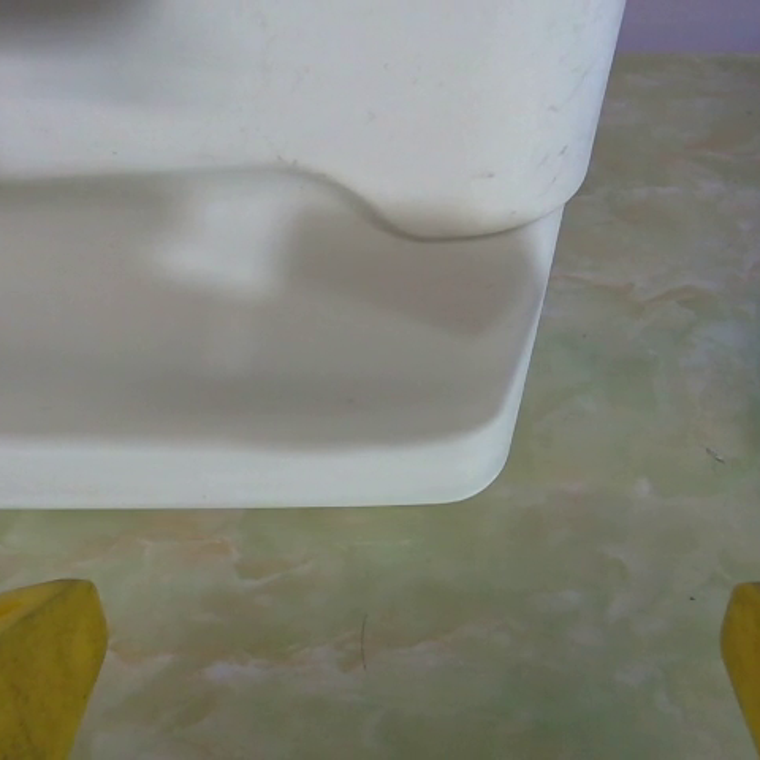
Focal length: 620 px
the box located at [216, 317] lateral offset from the jaws - 3.6cm to the left
the box located at [216, 317] forward offset from fingertips along the approach axis - 3.6cm
gripper-frame up/down to the box located at [216, 317] - 2.7cm up
